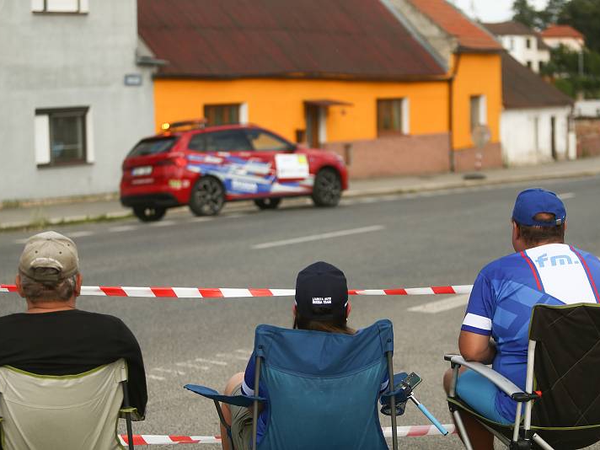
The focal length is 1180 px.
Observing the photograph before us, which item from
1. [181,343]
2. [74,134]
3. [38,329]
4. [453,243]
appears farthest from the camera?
[74,134]

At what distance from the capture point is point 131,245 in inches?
663

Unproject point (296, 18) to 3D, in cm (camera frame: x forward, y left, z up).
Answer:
(3541, 11, 621)

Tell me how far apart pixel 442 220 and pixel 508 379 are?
1494 cm

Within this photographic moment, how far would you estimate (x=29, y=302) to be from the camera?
4.44m

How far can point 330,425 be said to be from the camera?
4410 millimetres

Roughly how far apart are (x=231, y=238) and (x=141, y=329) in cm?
731

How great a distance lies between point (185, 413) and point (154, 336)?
8.61ft

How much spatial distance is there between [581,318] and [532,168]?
125 ft

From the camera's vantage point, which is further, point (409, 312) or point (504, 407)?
point (409, 312)

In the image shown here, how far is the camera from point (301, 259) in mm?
14688

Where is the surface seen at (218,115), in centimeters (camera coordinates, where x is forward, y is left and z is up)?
(3119, 215, 289)

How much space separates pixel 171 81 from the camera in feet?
95.2

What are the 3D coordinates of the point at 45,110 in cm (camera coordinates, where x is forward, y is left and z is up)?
(2643, 572, 256)

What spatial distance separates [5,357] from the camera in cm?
429

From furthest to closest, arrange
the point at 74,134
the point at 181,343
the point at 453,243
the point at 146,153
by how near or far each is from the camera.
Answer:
the point at 74,134 → the point at 146,153 → the point at 453,243 → the point at 181,343

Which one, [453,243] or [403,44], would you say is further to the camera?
[403,44]

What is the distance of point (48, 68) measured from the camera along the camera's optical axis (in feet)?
86.2

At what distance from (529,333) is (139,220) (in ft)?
57.7

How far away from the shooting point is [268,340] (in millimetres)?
4457

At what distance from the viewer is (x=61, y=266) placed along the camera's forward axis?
4320 mm

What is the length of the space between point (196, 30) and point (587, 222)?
50.2ft

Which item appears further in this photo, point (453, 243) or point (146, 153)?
point (146, 153)
